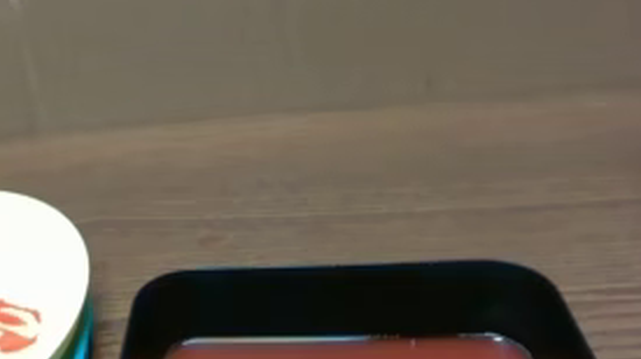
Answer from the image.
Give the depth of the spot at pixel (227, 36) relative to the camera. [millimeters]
I'd estimate 604 millimeters.
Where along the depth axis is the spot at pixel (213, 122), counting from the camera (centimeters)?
About 62.2 centimeters.
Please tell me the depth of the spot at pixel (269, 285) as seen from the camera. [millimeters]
Roughly 368 millimeters.
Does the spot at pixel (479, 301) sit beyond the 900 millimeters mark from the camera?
No.
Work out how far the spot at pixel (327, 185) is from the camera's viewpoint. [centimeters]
Its depth is about 52.4 centimeters.
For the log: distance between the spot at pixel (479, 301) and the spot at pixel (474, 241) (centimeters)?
Best guess: 8.9 centimeters.
